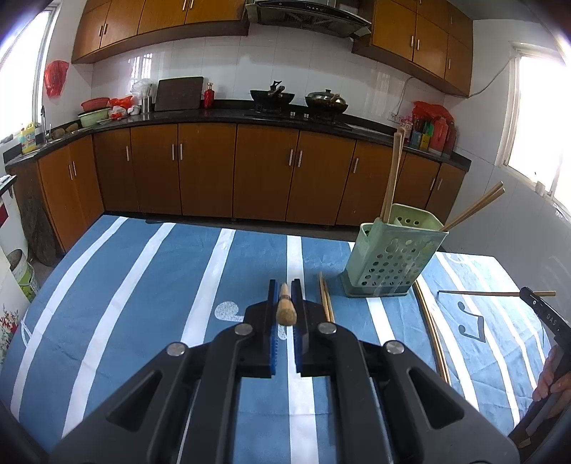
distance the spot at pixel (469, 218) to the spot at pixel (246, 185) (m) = 1.92
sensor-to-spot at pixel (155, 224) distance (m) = 0.42
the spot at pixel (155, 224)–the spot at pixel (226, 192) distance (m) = 1.08
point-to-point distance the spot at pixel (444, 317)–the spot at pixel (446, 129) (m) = 1.93
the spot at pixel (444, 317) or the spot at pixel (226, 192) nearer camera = spot at pixel (444, 317)
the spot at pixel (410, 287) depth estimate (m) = 0.37
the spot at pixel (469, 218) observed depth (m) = 1.44
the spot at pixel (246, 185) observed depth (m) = 1.44
